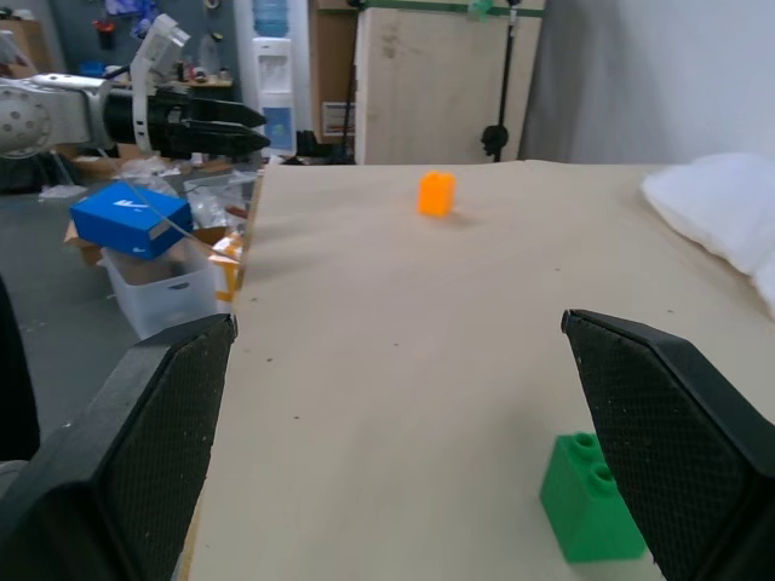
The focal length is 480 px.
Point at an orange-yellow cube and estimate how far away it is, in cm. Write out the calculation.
Pixel: (437, 187)
Edge pixels: (434, 216), (438, 172)
Span in pixels = sqrt((438 - 434)^2 + (216 - 172)^2) = 44 px
True span: about 4.7 cm
Depth = focal length * true span / span in pixels = 480 * 4.7 / 44 = 51.3 cm
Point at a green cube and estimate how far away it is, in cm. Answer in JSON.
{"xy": [585, 507], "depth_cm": 17.6}
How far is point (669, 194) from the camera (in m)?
0.55
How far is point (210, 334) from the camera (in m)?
0.09
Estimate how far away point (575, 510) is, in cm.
18.4
